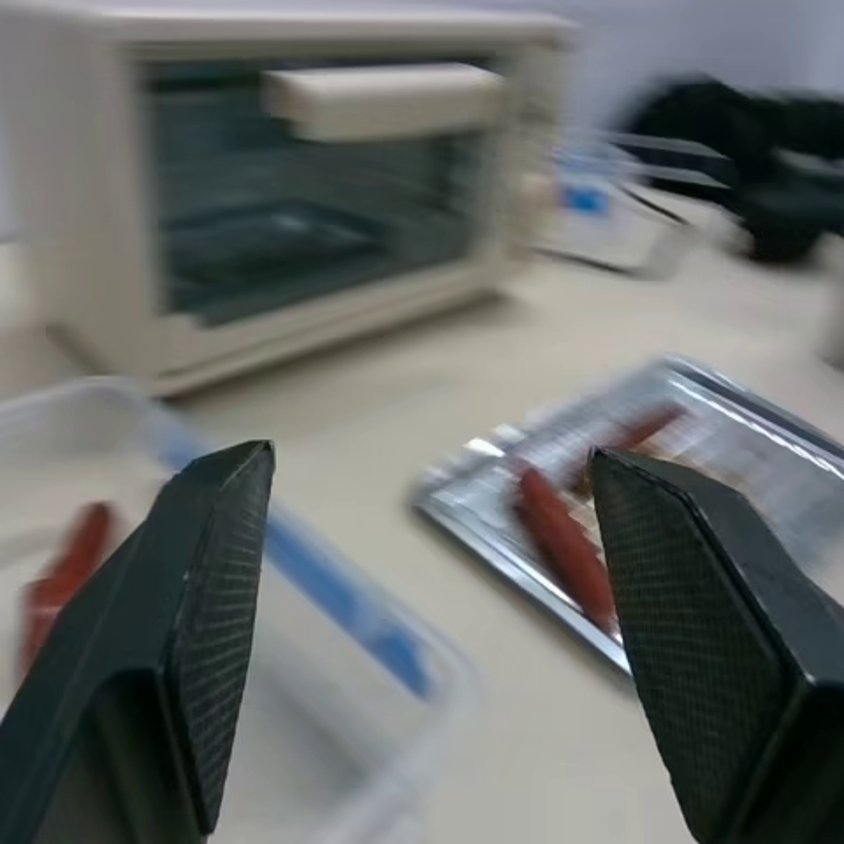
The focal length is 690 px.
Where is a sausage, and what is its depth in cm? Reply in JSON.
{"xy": [561, 540], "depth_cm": 29.5}
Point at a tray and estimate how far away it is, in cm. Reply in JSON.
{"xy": [811, 487], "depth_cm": 35.9}
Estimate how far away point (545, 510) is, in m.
0.31
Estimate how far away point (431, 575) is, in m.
0.28
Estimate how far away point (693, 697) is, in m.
0.07
